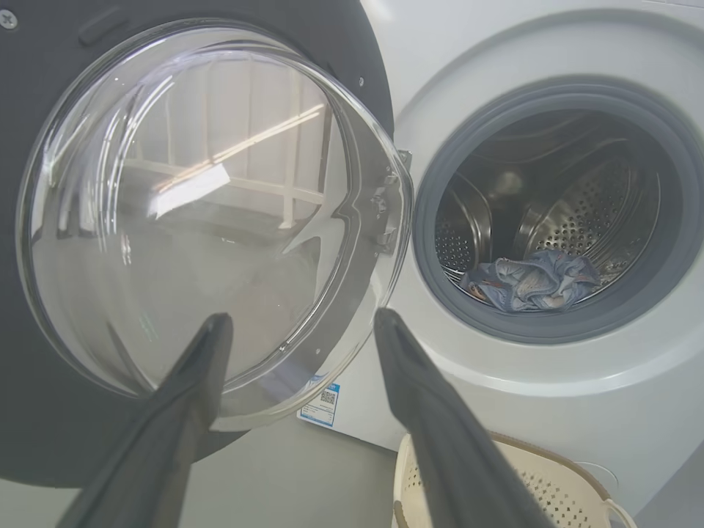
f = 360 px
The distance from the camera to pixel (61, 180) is 6.6 in.
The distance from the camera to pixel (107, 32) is 6.8 in.
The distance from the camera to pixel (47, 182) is 6.5 in.
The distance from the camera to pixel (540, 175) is 30.5 in.
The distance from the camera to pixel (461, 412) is 2.7 in.
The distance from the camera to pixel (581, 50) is 16.0 in.
